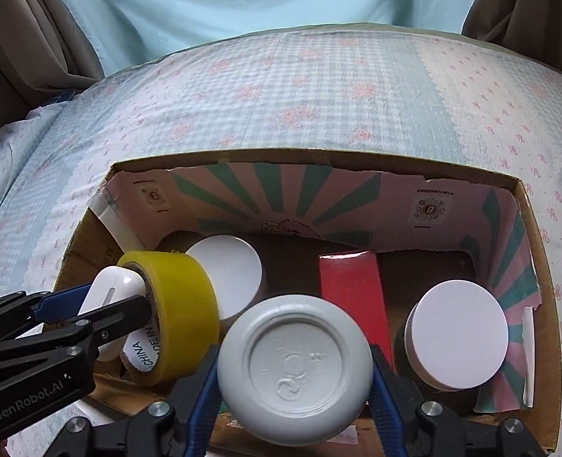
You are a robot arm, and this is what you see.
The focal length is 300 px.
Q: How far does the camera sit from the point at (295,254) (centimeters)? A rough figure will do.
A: 25 cm or so.
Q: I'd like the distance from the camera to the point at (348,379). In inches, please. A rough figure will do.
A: The depth is 3 in.
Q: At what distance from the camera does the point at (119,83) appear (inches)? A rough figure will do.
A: Approximately 25 in.
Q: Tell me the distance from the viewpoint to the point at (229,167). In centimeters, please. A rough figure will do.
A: 20 cm from the camera.
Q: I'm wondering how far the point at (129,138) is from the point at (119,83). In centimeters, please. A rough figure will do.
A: Best guess: 35 cm.
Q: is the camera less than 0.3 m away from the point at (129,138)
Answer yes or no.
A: No
